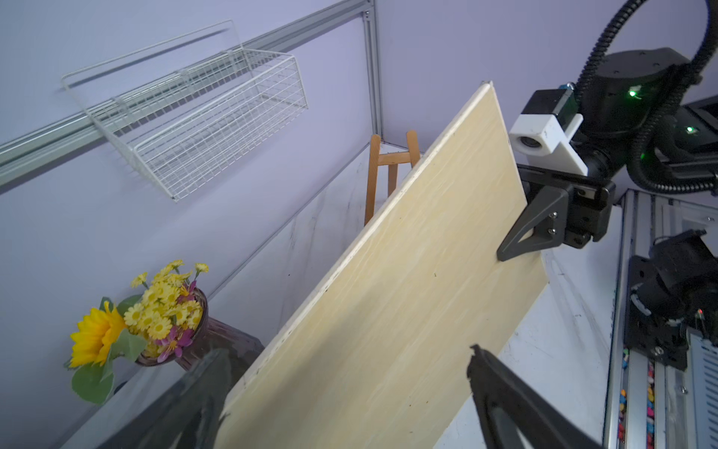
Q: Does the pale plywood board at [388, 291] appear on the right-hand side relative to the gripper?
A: yes
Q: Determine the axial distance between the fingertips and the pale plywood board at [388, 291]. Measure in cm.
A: 8.3
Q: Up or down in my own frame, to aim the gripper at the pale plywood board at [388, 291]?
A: down
